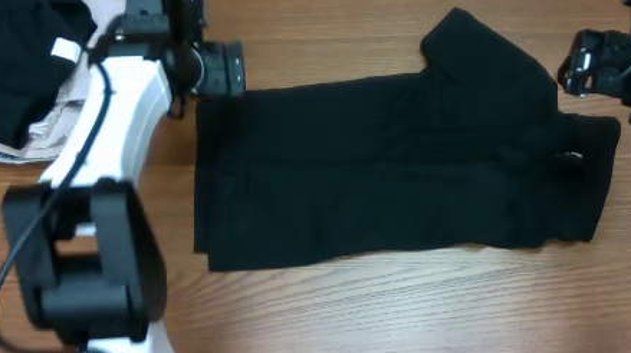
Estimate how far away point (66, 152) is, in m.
0.52
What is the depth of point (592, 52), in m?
0.69
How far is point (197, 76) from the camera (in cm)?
77.4
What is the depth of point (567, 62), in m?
0.73
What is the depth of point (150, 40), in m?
0.63
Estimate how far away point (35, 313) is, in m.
0.49
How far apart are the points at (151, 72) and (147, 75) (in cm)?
0.6
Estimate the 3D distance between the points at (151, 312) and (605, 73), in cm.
48.5
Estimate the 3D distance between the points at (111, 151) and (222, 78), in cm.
31.3
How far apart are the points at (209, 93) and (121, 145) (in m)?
0.30
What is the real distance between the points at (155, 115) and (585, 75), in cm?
43.2
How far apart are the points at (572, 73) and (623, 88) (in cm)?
5.2
